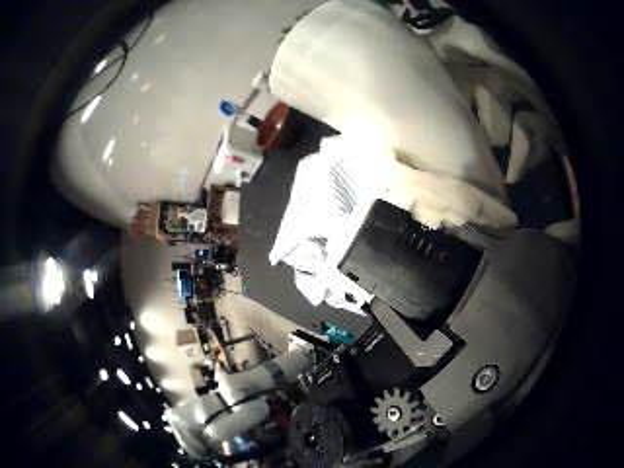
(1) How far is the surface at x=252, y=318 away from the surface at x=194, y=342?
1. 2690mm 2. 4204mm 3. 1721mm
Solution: 2
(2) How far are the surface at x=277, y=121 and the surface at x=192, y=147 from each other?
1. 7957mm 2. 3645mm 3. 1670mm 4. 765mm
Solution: 4
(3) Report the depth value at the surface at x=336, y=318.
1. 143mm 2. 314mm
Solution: 2
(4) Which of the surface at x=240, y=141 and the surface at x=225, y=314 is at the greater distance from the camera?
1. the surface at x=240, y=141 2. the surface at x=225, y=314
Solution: 2
